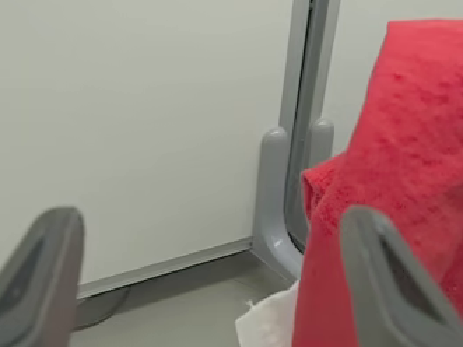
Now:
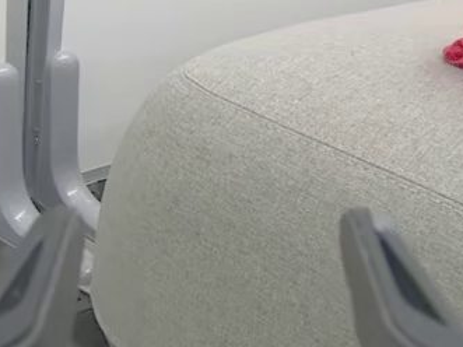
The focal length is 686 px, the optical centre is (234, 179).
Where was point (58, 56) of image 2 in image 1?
[318, 122]
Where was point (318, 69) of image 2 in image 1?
out of view
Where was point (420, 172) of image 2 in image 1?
out of view
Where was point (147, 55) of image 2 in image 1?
hidden
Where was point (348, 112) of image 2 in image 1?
out of view
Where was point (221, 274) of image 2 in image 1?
hidden
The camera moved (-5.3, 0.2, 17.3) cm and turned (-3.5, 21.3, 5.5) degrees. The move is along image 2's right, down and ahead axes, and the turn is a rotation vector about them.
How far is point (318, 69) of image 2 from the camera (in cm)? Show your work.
In image 1: out of view, so can't triangulate
Depth: about 46.5 cm
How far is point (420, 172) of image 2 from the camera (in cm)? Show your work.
In image 1: out of view, so can't triangulate
Depth: about 38.0 cm
